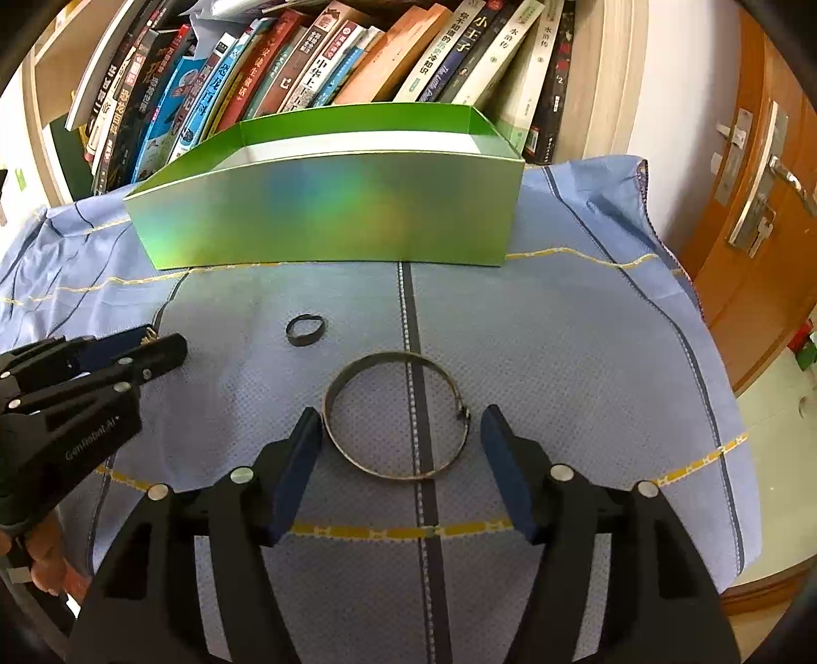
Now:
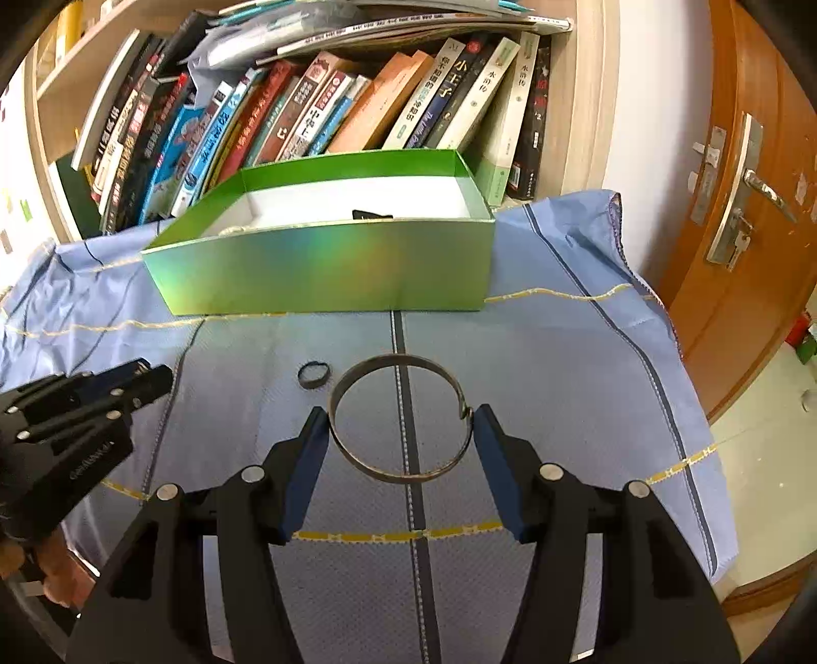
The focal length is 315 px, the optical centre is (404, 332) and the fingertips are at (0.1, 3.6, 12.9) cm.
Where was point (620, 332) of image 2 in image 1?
[651, 303]
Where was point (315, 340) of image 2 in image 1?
[310, 292]
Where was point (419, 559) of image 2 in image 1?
[428, 558]
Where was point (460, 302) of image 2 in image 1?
[478, 255]
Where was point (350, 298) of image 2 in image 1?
[353, 248]
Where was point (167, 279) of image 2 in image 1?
[150, 228]
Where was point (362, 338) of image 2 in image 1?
[364, 290]
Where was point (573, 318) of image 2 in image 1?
[603, 283]
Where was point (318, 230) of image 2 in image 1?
[319, 163]
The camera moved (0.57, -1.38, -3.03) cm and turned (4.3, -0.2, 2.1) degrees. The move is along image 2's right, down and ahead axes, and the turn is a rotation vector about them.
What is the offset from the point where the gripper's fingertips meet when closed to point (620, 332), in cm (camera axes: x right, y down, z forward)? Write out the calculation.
Same point in image 1: (651, 303)
Lens distortion: too large to triangulate
Estimated depth ≈ 19.6 cm
Right of the camera ≈ 16.2 cm
Down from the camera ≈ 0.0 cm
Offset = (right, down, depth) − fingertips = (16.2, 0.0, 19.6) − (0.1, 3.6, 12.9) = (16.1, -3.6, 6.7) cm
Would the fingertips close on that exact spot? no
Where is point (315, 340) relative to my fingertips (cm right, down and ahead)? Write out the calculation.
Same point in image 1: (310, 292)
Lens distortion: too large to triangulate
Estimated depth ≈ 20.9 cm
Right of the camera = (x − centre x) × depth ÷ focal length = (315 − 404) × 20.9 ÷ 315 = -5.9 cm
Down from the camera = (y − centre y) × depth ÷ focal length = (340 − 332) × 20.9 ÷ 315 = 0.5 cm
Offset = (right, down, depth) − fingertips = (-5.9, 0.5, 20.9) − (0.1, 3.6, 12.9) = (-6.0, -3.1, 8.0) cm
Would the fingertips close on that exact spot? no
